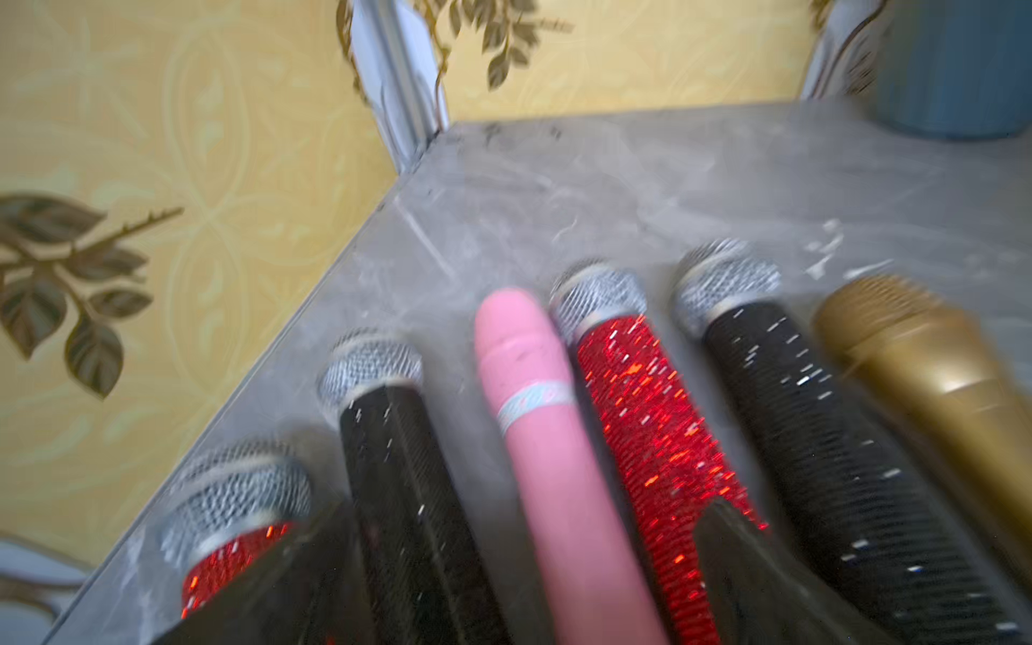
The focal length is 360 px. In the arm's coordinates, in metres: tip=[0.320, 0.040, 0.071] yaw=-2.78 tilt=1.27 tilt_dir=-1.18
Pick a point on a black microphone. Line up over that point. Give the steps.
Black microphone: pixel (883, 549)
Where the gripper would land: (535, 565)
Error right in the image ≈ 0.104 m
Error up in the image ≈ -0.003 m
Image right, in the arm's axes = (cos(yaw), sin(yaw)) = (cos(-2.78), sin(-2.78)) = (-0.935, -0.354)
Image up, in the arm's axes = (-sin(yaw), cos(yaw)) = (0.354, -0.935)
Move = error right × image right + error up × image up = 0.104 × (-0.935, -0.354) + (-0.003) × (0.354, -0.935) = (-0.098, -0.034) m
Goal = tip + move = (0.320, 0.040) + (-0.098, -0.034) = (0.222, 0.006) m
Distance to move = √((-0.098)² + (-0.034)²) = 0.104 m
Lined up to begin with (within 0.02 m)? 0.104 ≥ 0.02, so no
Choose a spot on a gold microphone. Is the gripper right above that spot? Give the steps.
Gold microphone: pixel (901, 341)
Where the gripper would land: (535, 565)
Error right in the image ≈ 0.152 m
Error up in the image ≈ 0.062 m
Image right, in the arm's axes = (cos(yaw), sin(yaw)) = (cos(-2.78), sin(-2.78)) = (-0.935, -0.354)
Image up, in the arm's axes = (-sin(yaw), cos(yaw)) = (0.354, -0.935)
Move = error right × image right + error up × image up = 0.152 × (-0.935, -0.354) + 0.062 × (0.354, -0.935) = (-0.120, -0.112) m
Goal = tip + move = (0.320, 0.040) + (-0.120, -0.112) = (0.200, -0.072) m
Distance to move = √((-0.120)² + (-0.112)²) = 0.164 m
Lined up (within 0.02 m)? 0.164 ≥ 0.02, so no
